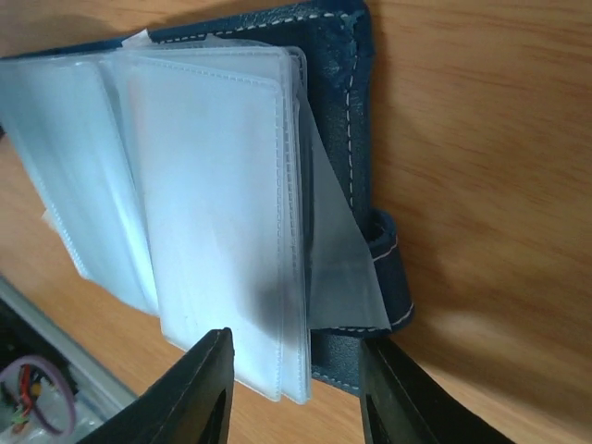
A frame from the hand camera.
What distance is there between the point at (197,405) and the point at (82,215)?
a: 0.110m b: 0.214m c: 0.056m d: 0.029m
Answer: a
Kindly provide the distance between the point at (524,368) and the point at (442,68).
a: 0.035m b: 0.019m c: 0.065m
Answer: c
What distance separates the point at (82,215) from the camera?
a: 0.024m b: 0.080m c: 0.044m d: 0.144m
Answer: d
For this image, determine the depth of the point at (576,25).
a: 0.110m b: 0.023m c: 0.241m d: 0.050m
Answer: d
